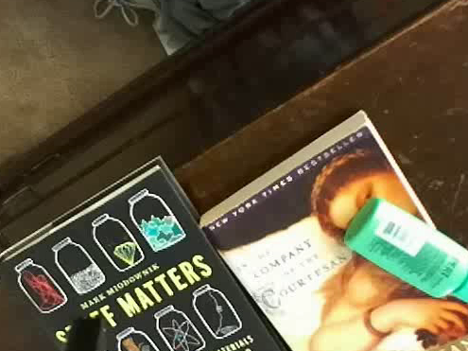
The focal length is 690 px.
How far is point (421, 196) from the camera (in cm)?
48.8
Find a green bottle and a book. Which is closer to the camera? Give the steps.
Green bottle: pixel (392, 238), depth ≈ 44.7 cm
Book: pixel (380, 338), depth ≈ 51.3 cm
Depths: 44.7 < 51.3
Closer: green bottle
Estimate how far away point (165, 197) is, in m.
0.47
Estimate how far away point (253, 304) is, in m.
0.52
